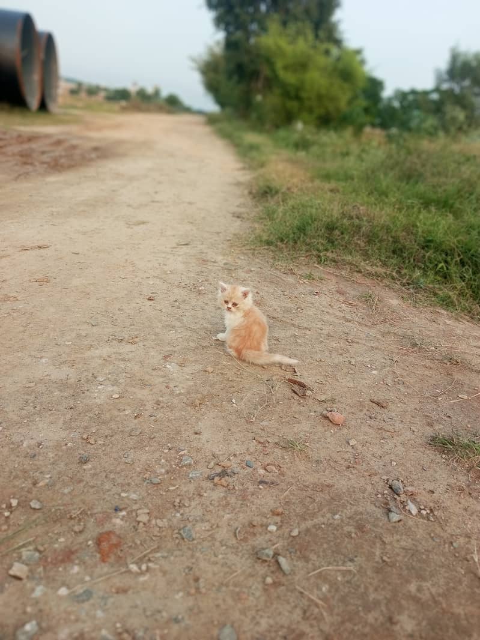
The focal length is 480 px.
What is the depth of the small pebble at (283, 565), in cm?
66.3
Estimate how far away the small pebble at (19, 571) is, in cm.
61.2
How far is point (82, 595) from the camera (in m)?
0.593
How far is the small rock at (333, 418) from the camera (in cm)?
98.4
